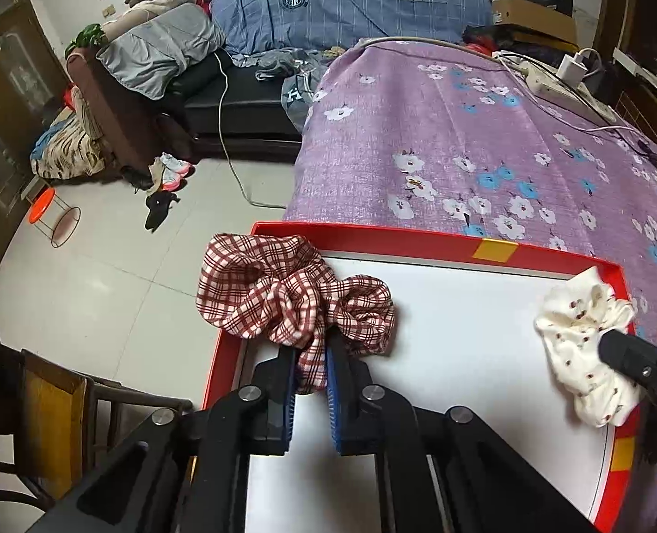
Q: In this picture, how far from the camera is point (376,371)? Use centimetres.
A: Approximately 13.4 cm
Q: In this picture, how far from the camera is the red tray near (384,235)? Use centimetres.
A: Approximately 14.7 cm
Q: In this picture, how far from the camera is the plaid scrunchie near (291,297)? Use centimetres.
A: Approximately 11.4 cm
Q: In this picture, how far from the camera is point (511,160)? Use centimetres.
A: Approximately 21.4 cm
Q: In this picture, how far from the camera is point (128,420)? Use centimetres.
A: Approximately 76.3 cm
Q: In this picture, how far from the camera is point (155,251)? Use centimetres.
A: Approximately 112.2 cm
